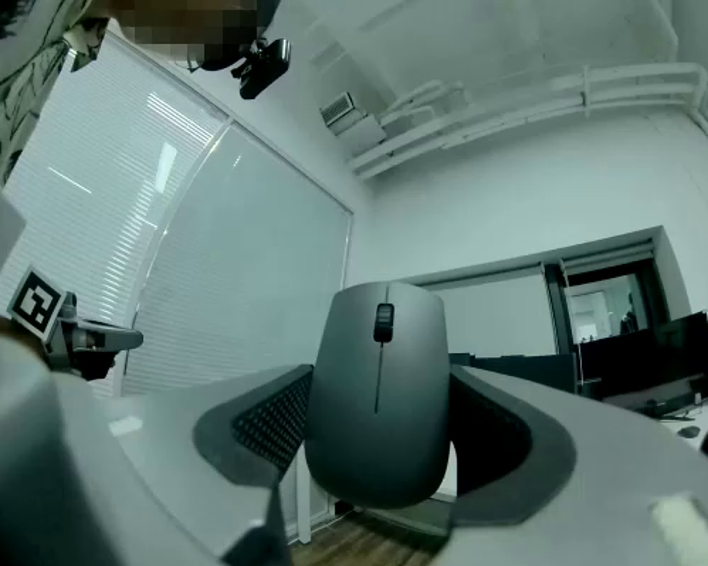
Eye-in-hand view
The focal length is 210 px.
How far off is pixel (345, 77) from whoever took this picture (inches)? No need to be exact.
61
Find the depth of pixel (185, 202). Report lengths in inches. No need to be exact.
33
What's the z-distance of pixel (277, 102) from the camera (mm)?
1238
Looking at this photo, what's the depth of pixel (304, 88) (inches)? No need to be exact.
57
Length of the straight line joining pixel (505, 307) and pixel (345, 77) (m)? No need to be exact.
2.40
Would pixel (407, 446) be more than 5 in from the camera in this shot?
No
